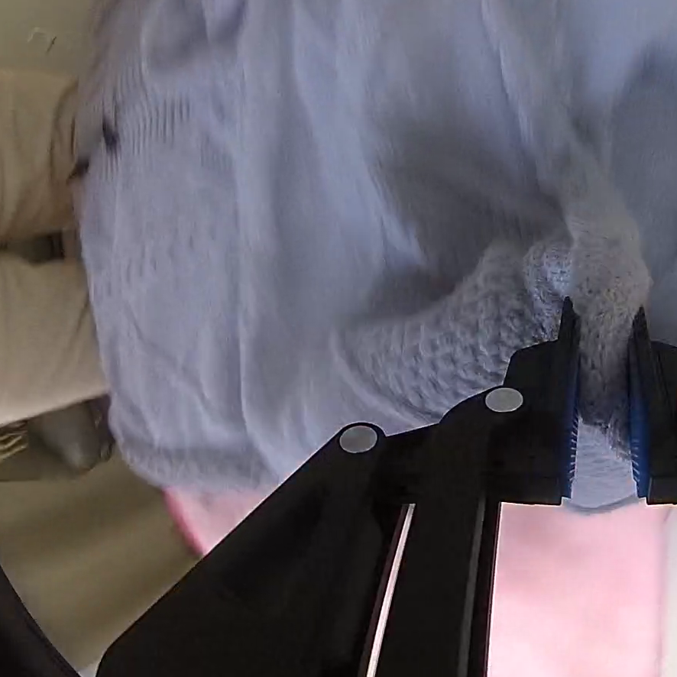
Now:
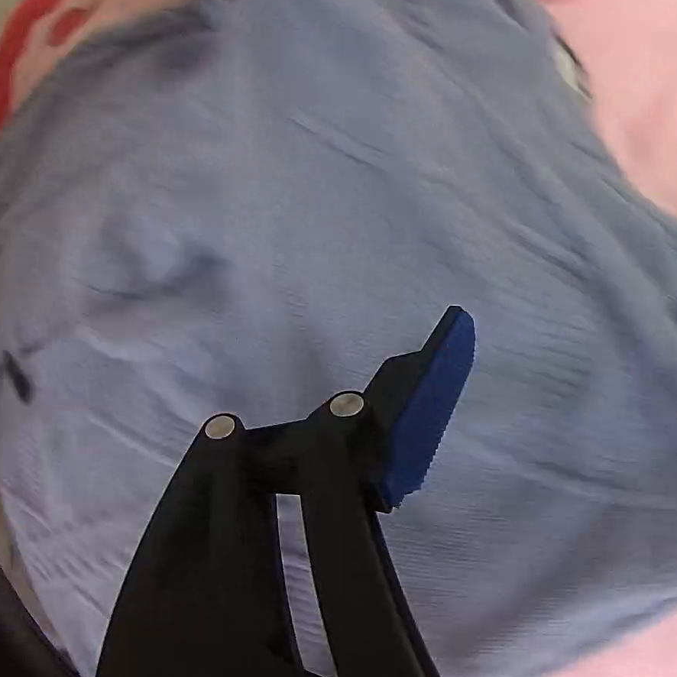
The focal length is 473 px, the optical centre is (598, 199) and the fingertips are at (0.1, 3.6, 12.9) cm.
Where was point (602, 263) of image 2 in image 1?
[574, 7]
